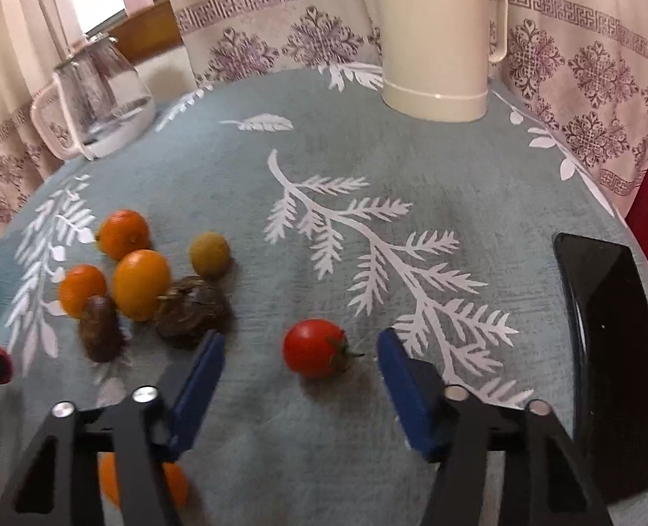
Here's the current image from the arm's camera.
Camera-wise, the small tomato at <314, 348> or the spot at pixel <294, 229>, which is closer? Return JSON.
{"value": "small tomato at <314, 348>"}
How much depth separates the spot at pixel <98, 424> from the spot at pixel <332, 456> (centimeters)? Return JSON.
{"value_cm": 5}
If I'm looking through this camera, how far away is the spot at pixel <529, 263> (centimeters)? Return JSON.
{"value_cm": 15}
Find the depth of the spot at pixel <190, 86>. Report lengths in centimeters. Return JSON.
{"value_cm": 52}
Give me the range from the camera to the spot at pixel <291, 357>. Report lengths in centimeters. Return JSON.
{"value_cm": 12}
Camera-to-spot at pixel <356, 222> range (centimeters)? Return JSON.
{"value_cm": 19}
